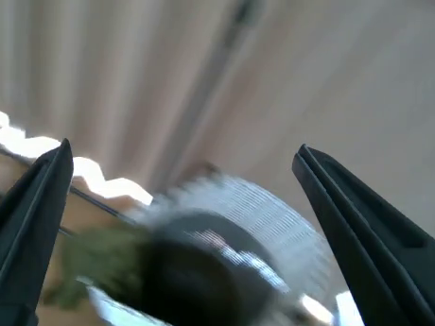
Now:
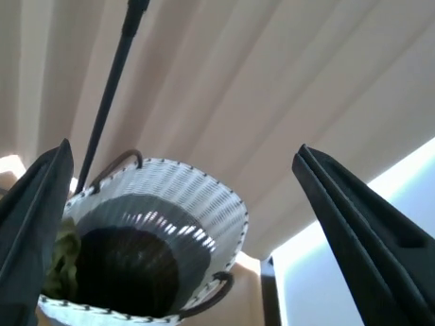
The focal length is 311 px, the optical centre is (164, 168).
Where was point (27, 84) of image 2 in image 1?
[115, 88]
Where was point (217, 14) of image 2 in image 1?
[319, 25]
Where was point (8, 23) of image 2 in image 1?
[107, 29]
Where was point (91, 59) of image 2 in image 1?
[179, 67]
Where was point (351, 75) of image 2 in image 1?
out of view
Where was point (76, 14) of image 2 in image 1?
[171, 22]
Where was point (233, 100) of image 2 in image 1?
[324, 119]
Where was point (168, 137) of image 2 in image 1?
[246, 153]
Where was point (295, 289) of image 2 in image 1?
out of view
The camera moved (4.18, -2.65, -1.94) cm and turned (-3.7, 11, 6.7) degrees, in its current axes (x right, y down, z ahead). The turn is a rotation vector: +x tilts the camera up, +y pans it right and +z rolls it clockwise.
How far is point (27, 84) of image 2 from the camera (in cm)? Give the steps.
In image 1: (115, 88)
Lens distortion: small
Without the rotation = (115, 88) rotated by (3.7, -11, -6.7) degrees = (38, 72)
Parallax in y = 72 - 84 = -12 px
Pixels from centre = 72 - 168 = -96 px
Depth = (focal length * move down - pixels from centre * move ahead) / parallax = (311 * (-2.65) - (-96) * (-1.94)) / (-12) = (-824.15 - 186.24) / (-12) = -1010.39 / (-12) = 84.2 cm
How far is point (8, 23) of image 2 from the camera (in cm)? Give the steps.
In image 1: (107, 29)
Lens distortion: small
Without the rotation = (107, 29) rotated by (3.7, -11, -6.7) degrees = (20, 7)
Parallax in y = 7 - 23 = -16 px
Pixels from centre = 7 - 168 = -161 px
Depth = (focal length * move down - pixels from centre * move ahead) / parallax = (311 * (-2.65) - (-161) * (-1.94)) / (-16) = (-824.15 - 312.34) / (-16) = -1136.49 / (-16) = 71.0 cm
